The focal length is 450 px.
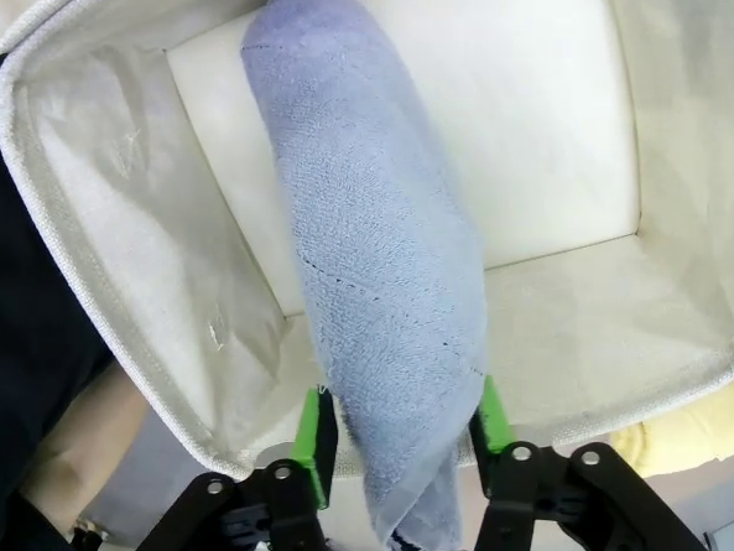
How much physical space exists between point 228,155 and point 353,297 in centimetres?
16.4

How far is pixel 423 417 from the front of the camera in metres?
0.12

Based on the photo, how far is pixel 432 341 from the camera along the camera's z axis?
0.12 metres

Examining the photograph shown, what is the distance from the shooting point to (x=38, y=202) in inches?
5.02

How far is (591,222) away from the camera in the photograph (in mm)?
264

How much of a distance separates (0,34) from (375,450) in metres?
0.17

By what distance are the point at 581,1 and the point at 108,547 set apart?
286.2cm

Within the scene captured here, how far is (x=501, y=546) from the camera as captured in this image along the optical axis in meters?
0.07

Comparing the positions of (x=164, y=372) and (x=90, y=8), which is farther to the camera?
(x=164, y=372)

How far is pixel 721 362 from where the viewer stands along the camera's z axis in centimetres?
16.0

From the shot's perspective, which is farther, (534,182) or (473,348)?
(534,182)

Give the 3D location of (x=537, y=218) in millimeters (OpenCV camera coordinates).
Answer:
(107, -36, 267)

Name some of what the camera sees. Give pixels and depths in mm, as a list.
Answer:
- lavender towel (380,264): 122 mm

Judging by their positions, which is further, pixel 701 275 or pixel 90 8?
pixel 701 275

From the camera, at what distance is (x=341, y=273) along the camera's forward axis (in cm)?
12.3

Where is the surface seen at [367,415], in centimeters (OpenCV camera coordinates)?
(0.0, 3.8, 11.9)

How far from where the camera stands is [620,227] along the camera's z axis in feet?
0.87

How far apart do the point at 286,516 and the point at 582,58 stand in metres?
0.26
